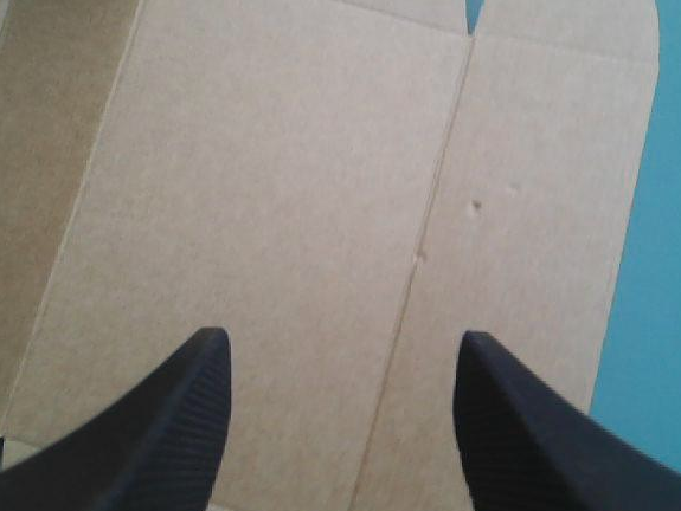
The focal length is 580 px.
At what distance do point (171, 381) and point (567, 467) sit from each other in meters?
0.059

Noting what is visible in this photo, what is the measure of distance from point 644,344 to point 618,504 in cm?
29.8

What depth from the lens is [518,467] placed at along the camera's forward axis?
0.089 metres

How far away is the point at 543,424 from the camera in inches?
3.38

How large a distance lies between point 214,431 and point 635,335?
28.8cm

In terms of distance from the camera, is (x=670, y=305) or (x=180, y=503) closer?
(x=180, y=503)

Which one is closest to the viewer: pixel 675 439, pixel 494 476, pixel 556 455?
pixel 556 455

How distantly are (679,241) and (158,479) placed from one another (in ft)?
1.135

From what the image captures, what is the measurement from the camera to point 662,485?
72 millimetres

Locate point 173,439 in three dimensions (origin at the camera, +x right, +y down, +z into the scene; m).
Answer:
(-0.024, 0.027, 0.087)

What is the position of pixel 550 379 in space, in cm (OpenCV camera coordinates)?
(10.6, 6.2, 30.4)

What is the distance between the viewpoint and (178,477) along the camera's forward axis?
9.1 centimetres

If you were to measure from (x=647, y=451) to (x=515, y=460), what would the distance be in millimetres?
273

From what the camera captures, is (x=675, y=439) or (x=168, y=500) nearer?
(x=168, y=500)

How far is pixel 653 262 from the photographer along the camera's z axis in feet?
1.121

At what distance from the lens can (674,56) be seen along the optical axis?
0.375 metres

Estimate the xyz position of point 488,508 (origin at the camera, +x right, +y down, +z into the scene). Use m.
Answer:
(0.025, 0.043, 0.103)

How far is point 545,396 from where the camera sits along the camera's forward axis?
0.311 feet

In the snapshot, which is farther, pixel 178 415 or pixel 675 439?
pixel 675 439

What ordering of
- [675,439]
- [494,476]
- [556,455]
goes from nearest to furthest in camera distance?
[556,455]
[494,476]
[675,439]

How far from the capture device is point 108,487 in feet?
0.221

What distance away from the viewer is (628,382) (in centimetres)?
32.6

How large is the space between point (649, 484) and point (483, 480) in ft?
0.124
